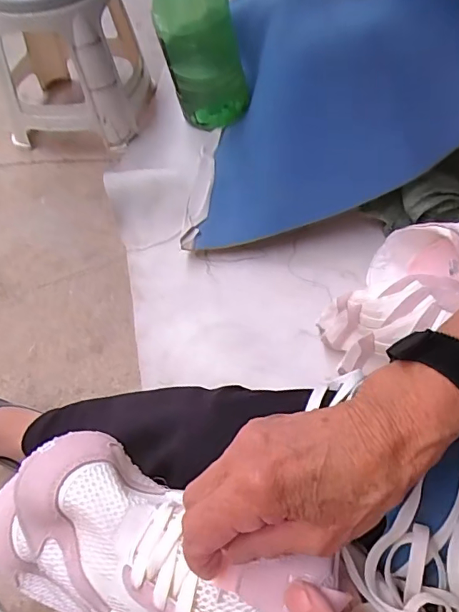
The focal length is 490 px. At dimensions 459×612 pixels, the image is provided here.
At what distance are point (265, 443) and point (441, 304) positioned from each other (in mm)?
438

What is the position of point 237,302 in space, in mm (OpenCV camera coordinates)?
(14, -6, 842)

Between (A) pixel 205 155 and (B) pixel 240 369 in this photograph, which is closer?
(B) pixel 240 369

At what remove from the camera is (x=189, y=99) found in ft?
3.707

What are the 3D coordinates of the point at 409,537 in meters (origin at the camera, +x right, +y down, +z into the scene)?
(0.105, 0.134, 0.279)

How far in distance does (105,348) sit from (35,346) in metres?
0.119

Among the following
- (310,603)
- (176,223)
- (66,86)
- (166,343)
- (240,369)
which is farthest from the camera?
(66,86)

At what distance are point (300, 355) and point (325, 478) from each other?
533 millimetres

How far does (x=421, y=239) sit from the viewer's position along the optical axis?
2.446 feet

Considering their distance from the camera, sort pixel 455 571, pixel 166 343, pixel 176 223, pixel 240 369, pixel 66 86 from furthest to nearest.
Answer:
1. pixel 66 86
2. pixel 176 223
3. pixel 166 343
4. pixel 240 369
5. pixel 455 571

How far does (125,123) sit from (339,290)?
639 millimetres

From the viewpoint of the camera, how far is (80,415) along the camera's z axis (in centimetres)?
55.8

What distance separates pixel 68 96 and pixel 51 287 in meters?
0.667

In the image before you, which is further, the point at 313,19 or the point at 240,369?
the point at 313,19

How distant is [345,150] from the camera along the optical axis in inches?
44.57

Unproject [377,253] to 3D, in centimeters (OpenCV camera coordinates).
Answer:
(25.8, -9.2, 83.9)

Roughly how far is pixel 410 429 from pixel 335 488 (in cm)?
4.4

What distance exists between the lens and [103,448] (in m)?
0.315

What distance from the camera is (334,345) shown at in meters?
0.737

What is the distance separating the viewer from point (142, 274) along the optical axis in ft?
2.991

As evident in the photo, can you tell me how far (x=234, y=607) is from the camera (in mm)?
255

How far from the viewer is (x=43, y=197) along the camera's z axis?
106.9cm

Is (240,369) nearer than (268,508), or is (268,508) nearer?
(268,508)
